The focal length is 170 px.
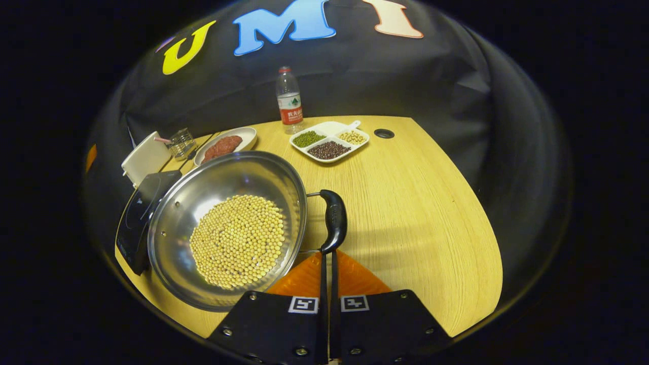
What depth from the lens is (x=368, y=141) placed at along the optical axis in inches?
14.51

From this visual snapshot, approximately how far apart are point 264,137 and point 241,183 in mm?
250

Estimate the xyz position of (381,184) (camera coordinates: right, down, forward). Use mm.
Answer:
(96, -4, 268)

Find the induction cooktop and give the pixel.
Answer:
(133, 213)

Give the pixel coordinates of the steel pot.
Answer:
(174, 203)

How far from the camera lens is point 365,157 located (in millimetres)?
324

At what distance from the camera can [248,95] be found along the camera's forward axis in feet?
1.450

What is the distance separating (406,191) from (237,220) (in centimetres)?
27.9

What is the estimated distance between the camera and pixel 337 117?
488 mm

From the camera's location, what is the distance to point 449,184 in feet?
0.811

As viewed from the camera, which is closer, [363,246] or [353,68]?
[363,246]

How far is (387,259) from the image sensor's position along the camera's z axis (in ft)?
0.573

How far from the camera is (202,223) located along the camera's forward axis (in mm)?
214

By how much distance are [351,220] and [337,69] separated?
1.588 ft

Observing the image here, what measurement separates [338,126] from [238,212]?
1.108 ft

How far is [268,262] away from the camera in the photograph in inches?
6.81

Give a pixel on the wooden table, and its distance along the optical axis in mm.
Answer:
(421, 203), 229 mm

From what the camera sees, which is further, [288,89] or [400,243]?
[288,89]

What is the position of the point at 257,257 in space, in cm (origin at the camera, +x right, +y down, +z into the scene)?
(-8.7, 10.4, 17.8)

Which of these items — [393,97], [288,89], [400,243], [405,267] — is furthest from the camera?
[393,97]
